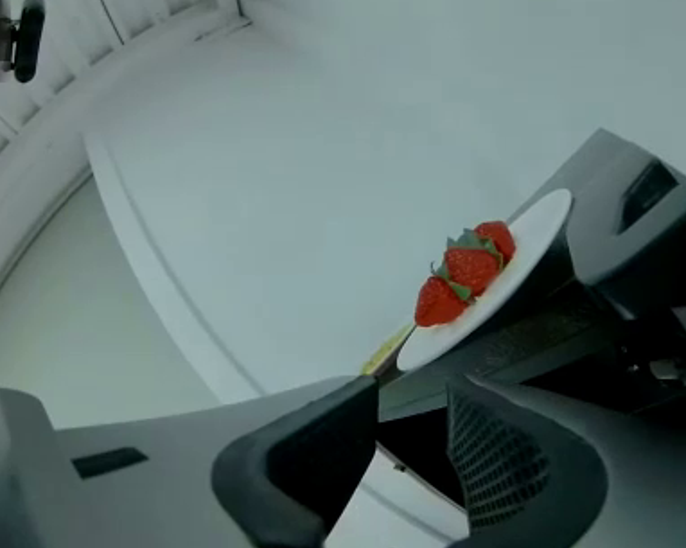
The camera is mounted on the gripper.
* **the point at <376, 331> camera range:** 720 mm
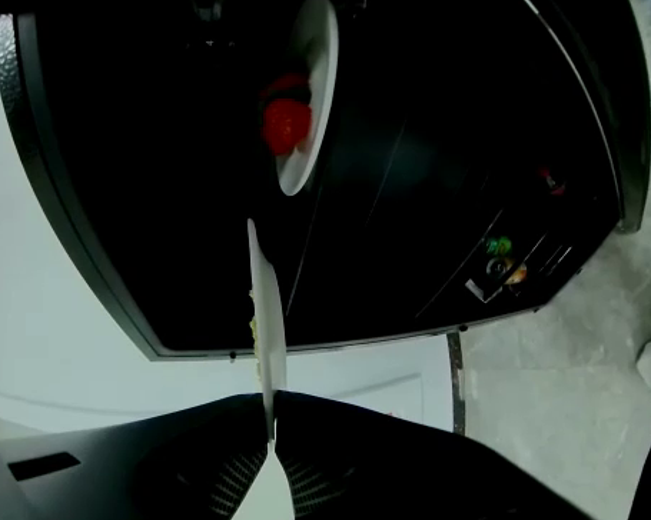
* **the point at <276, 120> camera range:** 132 mm
